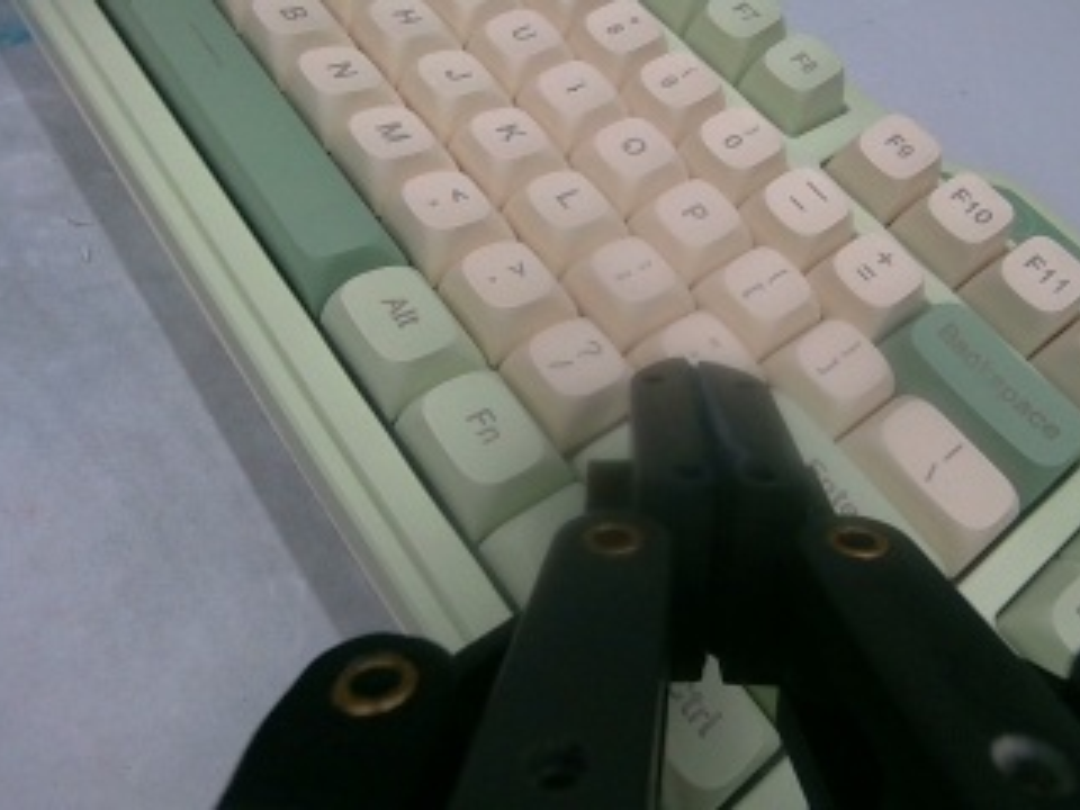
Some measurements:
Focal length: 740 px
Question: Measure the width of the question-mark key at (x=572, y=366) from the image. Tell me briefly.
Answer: I'd say 0.016m.

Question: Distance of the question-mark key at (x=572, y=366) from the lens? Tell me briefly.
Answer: Its depth is about 0.113m.

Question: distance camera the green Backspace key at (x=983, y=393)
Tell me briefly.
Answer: It's 0.122m away.

